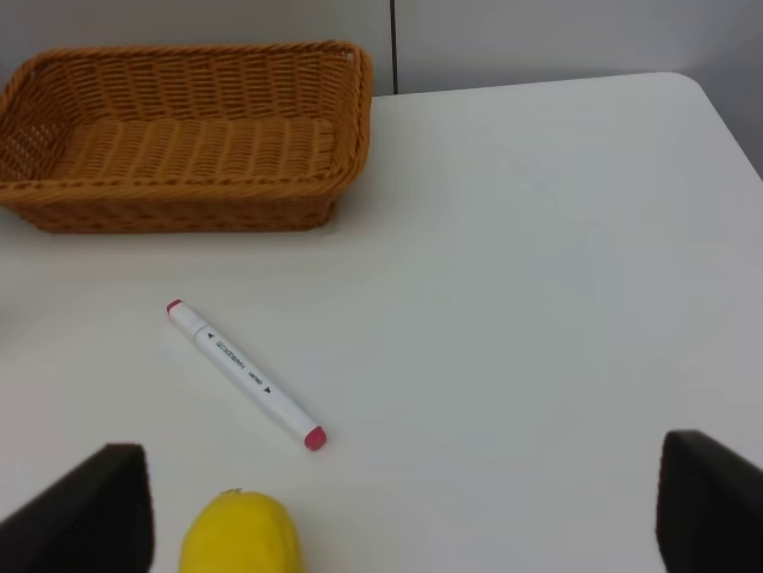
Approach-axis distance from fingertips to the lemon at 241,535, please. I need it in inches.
6.6 inches.

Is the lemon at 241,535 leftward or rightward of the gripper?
Left.

